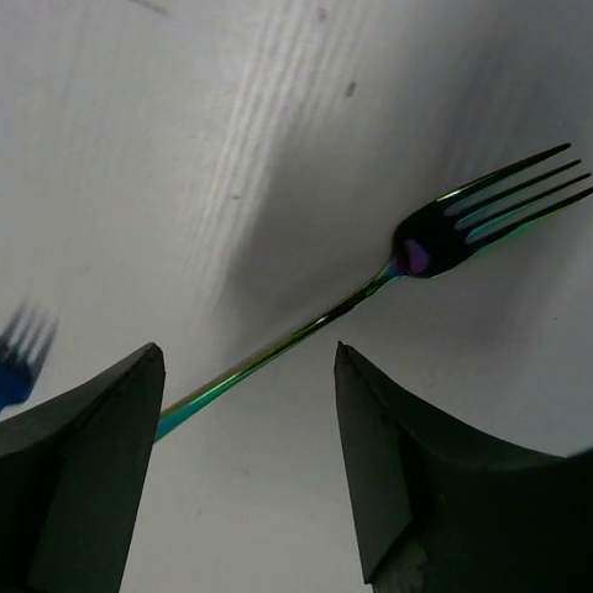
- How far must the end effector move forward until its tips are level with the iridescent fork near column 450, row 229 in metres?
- Approx. 0.037 metres.
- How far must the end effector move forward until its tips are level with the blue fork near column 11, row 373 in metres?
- Approx. 0.033 metres.
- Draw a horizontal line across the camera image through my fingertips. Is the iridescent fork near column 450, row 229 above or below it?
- In the camera image, the iridescent fork near column 450, row 229 is above the fingertips.
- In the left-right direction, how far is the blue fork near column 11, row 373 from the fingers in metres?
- Roughly 0.113 metres to the left for the blue fork near column 11, row 373.
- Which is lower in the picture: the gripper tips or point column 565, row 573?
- In the picture, point column 565, row 573 appears lower than the gripper tips.
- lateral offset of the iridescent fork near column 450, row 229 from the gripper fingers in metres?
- It comes to 0.064 metres to the right.
